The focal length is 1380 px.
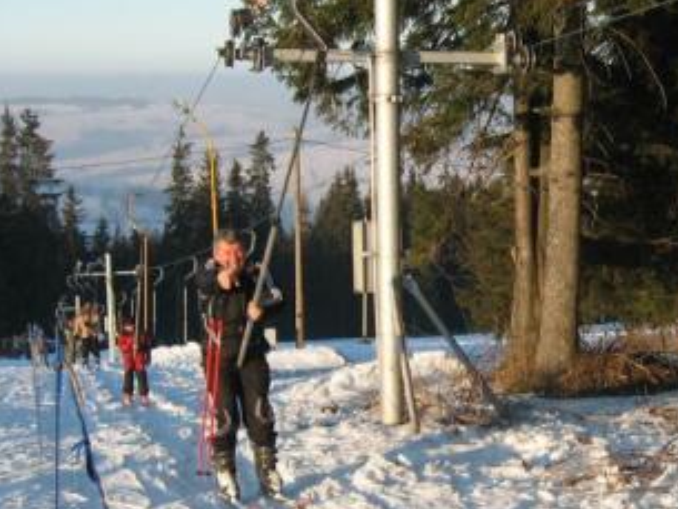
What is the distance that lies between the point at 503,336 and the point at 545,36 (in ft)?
27.9

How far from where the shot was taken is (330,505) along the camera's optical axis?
10.6m

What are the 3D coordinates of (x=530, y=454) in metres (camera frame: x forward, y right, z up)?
(12.42, 1.73, -1.81)

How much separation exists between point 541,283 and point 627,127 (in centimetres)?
299

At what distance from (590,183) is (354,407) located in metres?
8.33

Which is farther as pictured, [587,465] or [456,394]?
[456,394]

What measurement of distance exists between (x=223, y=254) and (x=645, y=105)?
1306 centimetres

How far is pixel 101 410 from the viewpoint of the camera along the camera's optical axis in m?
22.1

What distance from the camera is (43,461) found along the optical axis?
49.7 ft

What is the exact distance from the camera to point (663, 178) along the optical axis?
24.1 metres

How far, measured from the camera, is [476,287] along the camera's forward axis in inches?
1616

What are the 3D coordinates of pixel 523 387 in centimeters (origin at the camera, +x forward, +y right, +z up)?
(2047, 275, -199)

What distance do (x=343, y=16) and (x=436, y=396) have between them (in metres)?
6.69

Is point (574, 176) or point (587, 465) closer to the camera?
point (587, 465)

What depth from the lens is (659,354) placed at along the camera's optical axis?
21.3 meters

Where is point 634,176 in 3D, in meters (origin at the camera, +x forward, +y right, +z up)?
(24.10, 5.21, 1.38)

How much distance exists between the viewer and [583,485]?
10.8 metres

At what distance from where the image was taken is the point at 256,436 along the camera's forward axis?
1102 centimetres

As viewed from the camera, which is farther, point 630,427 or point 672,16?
point 672,16

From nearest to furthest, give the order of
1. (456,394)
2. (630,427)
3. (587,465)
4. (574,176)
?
(587,465), (630,427), (456,394), (574,176)

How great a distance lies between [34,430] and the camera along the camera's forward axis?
62.5 ft

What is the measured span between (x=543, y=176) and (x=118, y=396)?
8901mm

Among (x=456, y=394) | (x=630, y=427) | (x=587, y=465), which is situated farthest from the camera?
(x=456, y=394)
